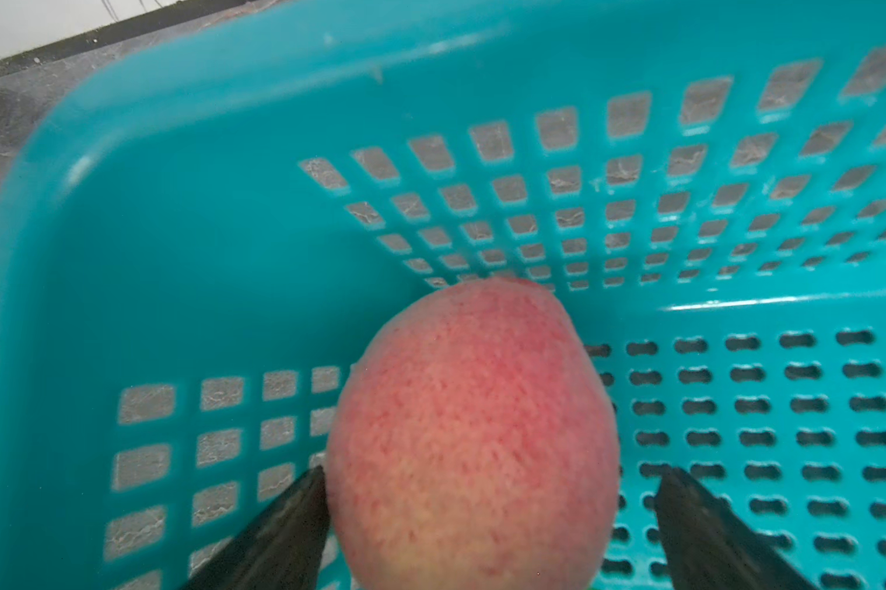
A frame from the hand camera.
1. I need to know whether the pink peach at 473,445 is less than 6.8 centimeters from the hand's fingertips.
yep
